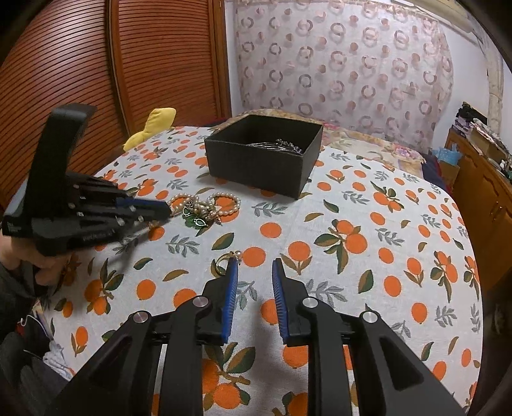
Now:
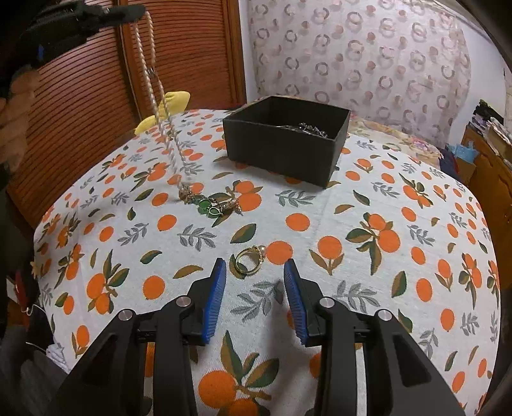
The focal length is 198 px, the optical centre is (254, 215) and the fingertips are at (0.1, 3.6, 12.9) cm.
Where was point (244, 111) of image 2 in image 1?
[225, 129]
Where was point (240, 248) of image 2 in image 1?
[220, 254]
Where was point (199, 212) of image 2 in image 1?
[185, 224]
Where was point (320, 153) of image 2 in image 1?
[292, 168]
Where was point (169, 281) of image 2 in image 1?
[159, 283]
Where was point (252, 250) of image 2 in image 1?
[229, 255]
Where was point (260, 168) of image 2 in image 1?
[239, 183]
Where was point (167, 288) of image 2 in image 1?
[157, 290]
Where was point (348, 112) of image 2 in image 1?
[320, 127]
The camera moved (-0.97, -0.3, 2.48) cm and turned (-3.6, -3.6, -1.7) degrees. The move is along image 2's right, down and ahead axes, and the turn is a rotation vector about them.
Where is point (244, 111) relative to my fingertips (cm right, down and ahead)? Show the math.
Match in image 1: (225, 129)
Lens distortion: too large to triangulate
Depth by eye: about 23.0 cm
Right of the camera: about -1.4 cm
Down from the camera: about -13.6 cm
From the fingertips = (right, down, depth) - fingertips = (-1.4, -13.6, 23.0) - (0.1, 3.6, 12.9) = (-1.5, -17.2, 10.1) cm
Between the fingers? no
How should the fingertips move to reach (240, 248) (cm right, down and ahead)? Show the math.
Match in image 1: (220, 254)
Lens distortion: small
Without the rotation = (220, 254) rotated by (3.6, 3.6, 1.7) degrees = (232, 240)
Shift in x = 232 - 240 = -8 px, too small to triangulate
Depth by eye: about 15.7 cm
Right of the camera = (x - centre x) * depth / focal length = (240 - 254) * 15.7 / 198 = -1.1 cm
Down from the camera = (y - centre y) * depth / focal length = (248 - 215) * 15.7 / 198 = 2.6 cm
From the fingertips = (right, down, depth) - fingertips = (-1.1, 2.6, 15.7) - (0.1, 3.6, 12.9) = (-1.2, -1.0, 2.8) cm
Between the fingers? no
